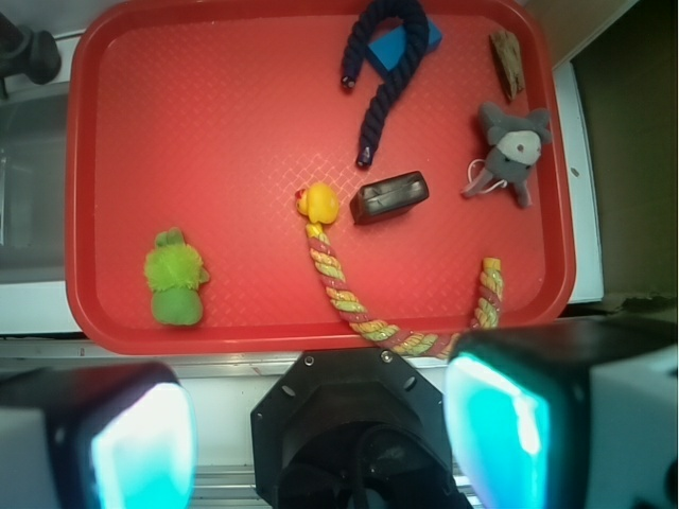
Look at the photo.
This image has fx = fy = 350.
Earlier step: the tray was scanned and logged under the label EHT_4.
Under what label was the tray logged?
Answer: EHT_4
I need the actual distance from the black block located at (389, 197) to the spot located at (175, 278), not the on-screen one.
Answer: ~168 mm
How far from the yellow duck located at (318, 204) is the red tray located at (213, 117)?
Answer: ~120 mm
What's the distance to the yellow duck located at (318, 204) from the camera position?
Answer: ~275 mm
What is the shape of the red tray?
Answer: Rectangle with rounded corners
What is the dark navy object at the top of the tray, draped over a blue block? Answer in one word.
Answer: Rope
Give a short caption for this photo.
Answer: Toys and ropes on a red tray
